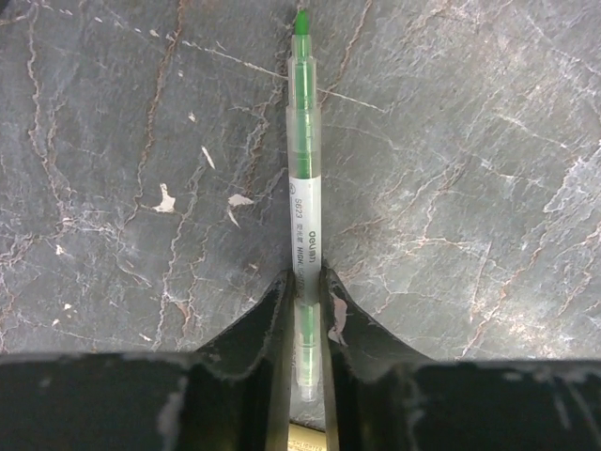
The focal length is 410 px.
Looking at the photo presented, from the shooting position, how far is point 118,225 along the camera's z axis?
143 mm

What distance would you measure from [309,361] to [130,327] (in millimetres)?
73

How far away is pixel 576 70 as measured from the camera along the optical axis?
4.50 inches

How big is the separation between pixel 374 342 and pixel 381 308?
7.6 centimetres

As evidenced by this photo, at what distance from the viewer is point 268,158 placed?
13.0 cm

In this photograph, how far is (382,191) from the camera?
0.439 ft

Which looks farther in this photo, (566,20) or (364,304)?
(364,304)

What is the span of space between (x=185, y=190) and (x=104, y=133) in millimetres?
30

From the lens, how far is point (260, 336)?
0.288 feet

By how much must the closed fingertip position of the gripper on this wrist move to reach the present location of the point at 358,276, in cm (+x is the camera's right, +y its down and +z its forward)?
(1.9, 0.0, 0.1)

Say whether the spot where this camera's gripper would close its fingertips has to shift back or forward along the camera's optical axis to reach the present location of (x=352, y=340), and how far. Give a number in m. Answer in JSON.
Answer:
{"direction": "back", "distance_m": 0.066}

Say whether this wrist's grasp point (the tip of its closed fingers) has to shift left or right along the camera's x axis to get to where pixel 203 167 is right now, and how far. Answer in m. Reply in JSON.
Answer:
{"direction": "left", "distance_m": 0.034}

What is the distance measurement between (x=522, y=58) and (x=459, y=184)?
4.0cm

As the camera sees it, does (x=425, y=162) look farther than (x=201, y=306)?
No

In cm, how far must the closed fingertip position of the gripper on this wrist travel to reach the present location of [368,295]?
2.5

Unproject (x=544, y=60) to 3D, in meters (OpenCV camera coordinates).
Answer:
(0.070, -0.047, 0.113)

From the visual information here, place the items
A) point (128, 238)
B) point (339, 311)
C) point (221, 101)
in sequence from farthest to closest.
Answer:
point (128, 238) → point (221, 101) → point (339, 311)

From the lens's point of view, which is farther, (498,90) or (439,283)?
(439,283)

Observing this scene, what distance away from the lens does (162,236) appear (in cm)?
14.4

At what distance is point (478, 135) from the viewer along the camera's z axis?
0.407ft

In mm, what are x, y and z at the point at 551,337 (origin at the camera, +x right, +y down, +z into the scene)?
(102, 46, 161)

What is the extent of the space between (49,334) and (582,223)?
208 mm

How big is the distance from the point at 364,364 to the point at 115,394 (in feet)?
0.150

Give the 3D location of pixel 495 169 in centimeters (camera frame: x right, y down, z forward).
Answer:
(6.3, -1.8, 12.9)

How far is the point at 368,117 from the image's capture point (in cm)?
12.3

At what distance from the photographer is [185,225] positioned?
14.2 cm

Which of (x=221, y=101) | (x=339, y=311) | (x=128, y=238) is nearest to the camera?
(x=339, y=311)
